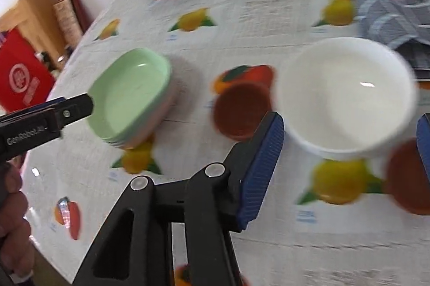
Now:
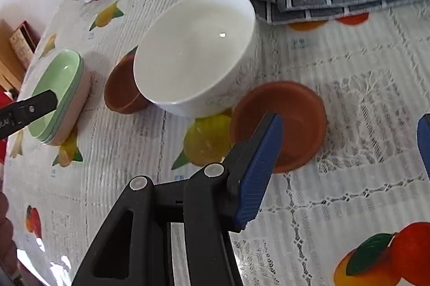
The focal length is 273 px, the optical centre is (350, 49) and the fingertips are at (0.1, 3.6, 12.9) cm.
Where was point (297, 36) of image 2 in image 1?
[424, 94]
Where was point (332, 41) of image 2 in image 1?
out of view
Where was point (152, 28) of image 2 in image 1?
[292, 61]
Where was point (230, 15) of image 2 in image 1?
[383, 69]
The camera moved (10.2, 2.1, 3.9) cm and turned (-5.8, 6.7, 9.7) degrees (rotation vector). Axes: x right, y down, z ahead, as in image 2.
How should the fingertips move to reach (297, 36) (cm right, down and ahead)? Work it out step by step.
Same point in image 1: (424, 94)
Lens distortion: small
Corrected for the turn = (424, 94) rotated by (5.8, -6.7, -9.7) degrees = (394, 55)
Parallax in x = 394 - 297 = 97 px
Pixels from centre = 394 - 350 = 44 px
Depth = (focal length * move right - pixels from centre * move ahead) / parallax = (273 * 10.2 - 44 * 3.9) / 97 = (2784.6 - 171.6) / 97 = 2613 / 97 = 26.9 cm
Right of the camera: about -5.4 cm
Down from the camera: about -1.3 cm
Offset = (right, down, depth) - fingertips = (-5.4, -1.3, 26.9) - (0.1, 3.6, 12.9) = (-5.5, -4.9, 14.0) cm
Would the fingertips close on that exact spot? no
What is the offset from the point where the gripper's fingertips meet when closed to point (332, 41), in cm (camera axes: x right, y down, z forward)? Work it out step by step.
Same point in image 1: out of view, so can't triangulate
Depth by eye: about 25.8 cm
Right of the camera = (x - centre x) * depth / focal length = (332 - 350) * 25.8 / 273 = -1.7 cm
Down from the camera = (y - centre y) * depth / focal length = (41 - 49) * 25.8 / 273 = -0.8 cm
Offset = (right, down, depth) - fingertips = (-1.7, -0.8, 25.8) - (0.1, 3.6, 12.9) = (-1.8, -4.4, 12.9) cm
Would the fingertips close on that exact spot? no
